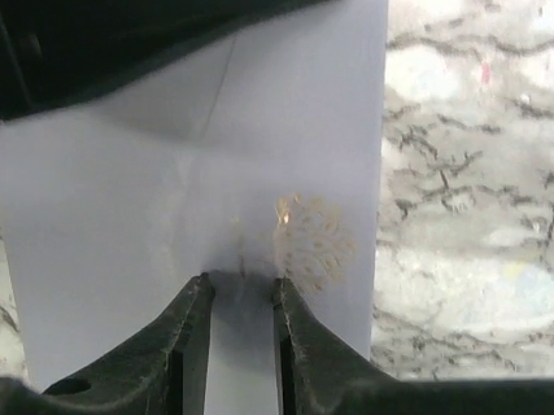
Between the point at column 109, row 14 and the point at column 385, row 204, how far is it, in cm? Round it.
9 centimetres

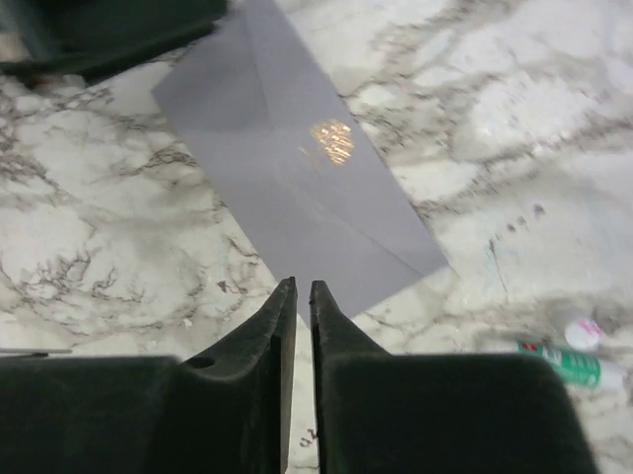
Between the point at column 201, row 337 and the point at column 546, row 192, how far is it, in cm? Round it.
27 centimetres

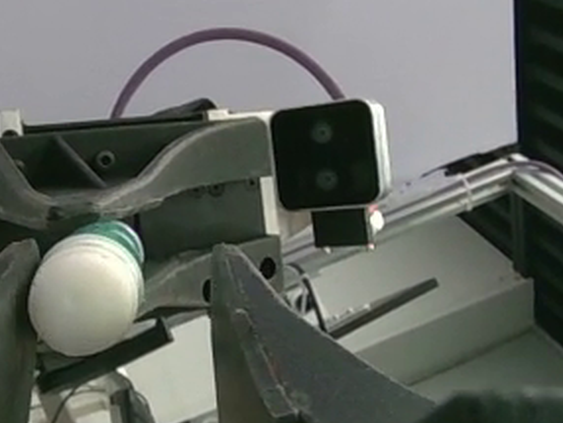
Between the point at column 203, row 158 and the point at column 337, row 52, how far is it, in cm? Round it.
64 centimetres

